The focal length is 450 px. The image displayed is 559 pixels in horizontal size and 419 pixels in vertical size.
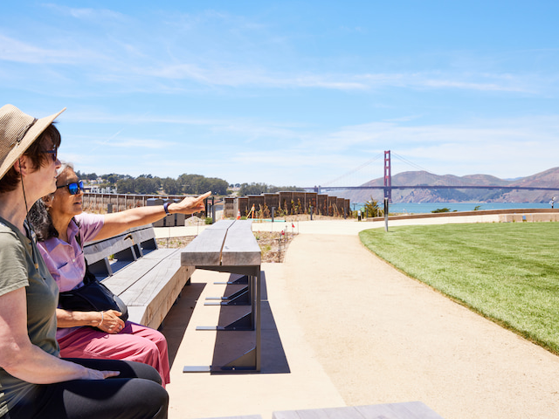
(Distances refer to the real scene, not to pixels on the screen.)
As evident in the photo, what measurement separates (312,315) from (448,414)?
223 cm

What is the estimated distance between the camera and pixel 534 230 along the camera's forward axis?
14853 millimetres

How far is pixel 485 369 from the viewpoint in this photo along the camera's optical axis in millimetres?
3461

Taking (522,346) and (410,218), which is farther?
(410,218)

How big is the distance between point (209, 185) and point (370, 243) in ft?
187

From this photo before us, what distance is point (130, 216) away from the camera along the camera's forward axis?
8.74 feet

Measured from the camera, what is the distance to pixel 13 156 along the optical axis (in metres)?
1.39

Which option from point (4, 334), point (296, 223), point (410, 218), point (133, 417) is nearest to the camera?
point (4, 334)

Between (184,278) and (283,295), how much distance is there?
5.27 feet

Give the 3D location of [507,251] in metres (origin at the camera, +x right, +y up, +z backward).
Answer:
(4.89, -0.91, -9.60)

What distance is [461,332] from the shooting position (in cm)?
433

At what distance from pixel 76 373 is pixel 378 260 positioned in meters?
7.37

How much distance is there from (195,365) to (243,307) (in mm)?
1813

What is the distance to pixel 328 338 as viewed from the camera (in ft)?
13.6

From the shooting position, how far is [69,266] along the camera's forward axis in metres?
2.13

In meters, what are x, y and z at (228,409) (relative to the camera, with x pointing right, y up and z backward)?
(-0.32, -1.25, -2.78)

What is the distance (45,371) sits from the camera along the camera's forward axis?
1.37 metres

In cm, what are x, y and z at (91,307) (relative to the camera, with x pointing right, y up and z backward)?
(-89, -46, -210)

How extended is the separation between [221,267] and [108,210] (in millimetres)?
19243

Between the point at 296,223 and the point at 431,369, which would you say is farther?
the point at 296,223

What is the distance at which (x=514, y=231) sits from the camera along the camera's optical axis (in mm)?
14608

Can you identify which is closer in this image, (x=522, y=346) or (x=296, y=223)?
(x=522, y=346)

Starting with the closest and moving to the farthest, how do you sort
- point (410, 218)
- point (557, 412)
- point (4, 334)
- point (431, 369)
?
point (4, 334) → point (557, 412) → point (431, 369) → point (410, 218)
